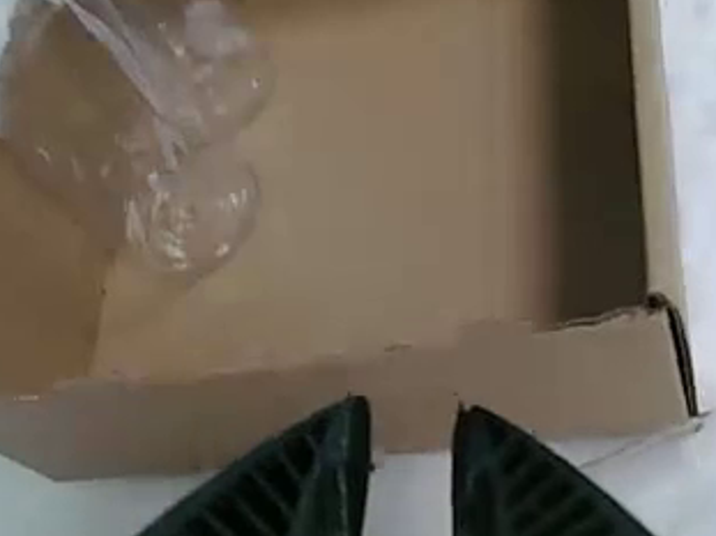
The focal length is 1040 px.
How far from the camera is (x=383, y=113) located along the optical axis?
0.973 feet

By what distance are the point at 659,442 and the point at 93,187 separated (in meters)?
0.16

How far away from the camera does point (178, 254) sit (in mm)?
293

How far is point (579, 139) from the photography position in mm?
267

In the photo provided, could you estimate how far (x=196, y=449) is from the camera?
0.24 m

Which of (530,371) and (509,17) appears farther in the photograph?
(509,17)

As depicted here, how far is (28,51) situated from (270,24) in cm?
10.5

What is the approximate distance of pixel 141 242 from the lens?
299 mm

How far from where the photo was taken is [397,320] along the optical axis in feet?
0.84

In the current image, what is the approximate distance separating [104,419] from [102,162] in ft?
0.26

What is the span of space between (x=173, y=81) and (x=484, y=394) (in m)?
0.14

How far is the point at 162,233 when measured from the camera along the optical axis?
0.30 metres

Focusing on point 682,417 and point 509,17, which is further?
point 509,17

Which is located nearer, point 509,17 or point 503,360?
point 503,360

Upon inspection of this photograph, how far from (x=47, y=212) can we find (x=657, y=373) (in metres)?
0.16

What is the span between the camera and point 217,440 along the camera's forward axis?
233mm

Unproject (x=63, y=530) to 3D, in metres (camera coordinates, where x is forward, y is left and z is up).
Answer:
(0.258, 0.072, -0.064)

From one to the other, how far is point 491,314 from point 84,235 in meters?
0.11

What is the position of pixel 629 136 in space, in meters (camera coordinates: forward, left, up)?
(0.262, -0.069, 0.033)

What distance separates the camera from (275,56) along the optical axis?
0.32 metres

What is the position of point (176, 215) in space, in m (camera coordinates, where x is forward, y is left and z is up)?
(0.301, 0.051, 0.015)
